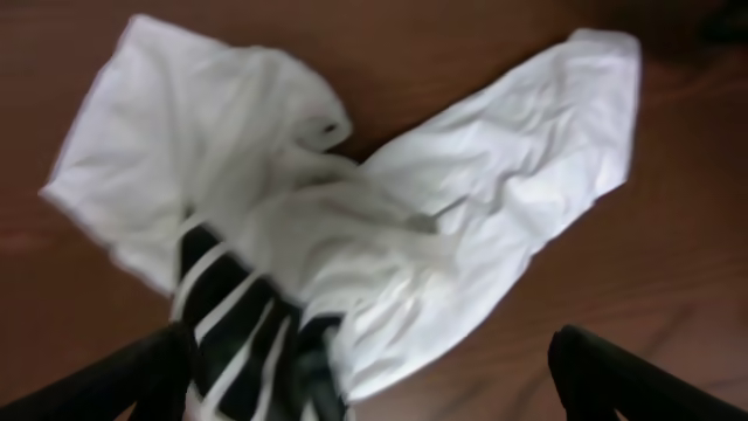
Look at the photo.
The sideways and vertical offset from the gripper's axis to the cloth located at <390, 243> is 10 mm right and 58 mm down.
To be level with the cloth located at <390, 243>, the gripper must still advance 146 mm.
